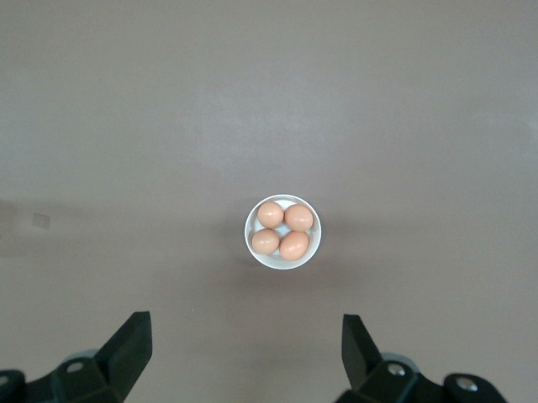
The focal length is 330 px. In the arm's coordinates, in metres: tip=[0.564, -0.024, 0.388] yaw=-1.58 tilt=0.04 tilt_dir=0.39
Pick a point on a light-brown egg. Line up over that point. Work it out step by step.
Light-brown egg: at (270, 211)
Where the gripper would land: (265, 224)
Gap right in the image: about 0.008 m
Gap up in the image: about 0.019 m
Image right, in the arm's axes = (cos(yaw), sin(yaw)) = (cos(-1.58), sin(-1.58)) = (-0.009, -1.000)
Image up, in the arm's axes = (-sin(yaw), cos(yaw)) = (1.000, -0.009)
Move = gap right * image right + gap up * image up = 0.008 * (-0.009, -1.000) + 0.019 * (1.000, -0.009) = (0.019, -0.008) m
Target = tip + move = (0.564, -0.024) + (0.019, -0.008) = (0.583, -0.032) m
Distance to move = sqrt(0.019^2 + (-0.008)^2) = 0.021 m
Lined up already (within 0.02 m)? 0.021 >= 0.02, so no
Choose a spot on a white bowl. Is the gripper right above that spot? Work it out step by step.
White bowl: at (273, 260)
Where the gripper would land: (265, 224)
Gap right in the image: about 0.012 m
Gap up in the image: about -0.062 m
Image right, in the arm's axes = (cos(yaw), sin(yaw)) = (cos(-1.58), sin(-1.58)) = (-0.009, -1.000)
Image up, in the arm's axes = (-sin(yaw), cos(yaw)) = (1.000, -0.009)
Move = gap right * image right + gap up * image up = 0.012 * (-0.009, -1.000) + (-0.062) * (1.000, -0.009) = (-0.062, -0.011) m
Target = tip + move = (0.564, -0.024) + (-0.062, -0.011) = (0.502, -0.035) m
Distance to move = sqrt((-0.062)^2 + (-0.011)^2) = 0.063 m
Lined up (within 0.02 m)? 0.063 >= 0.02, so no
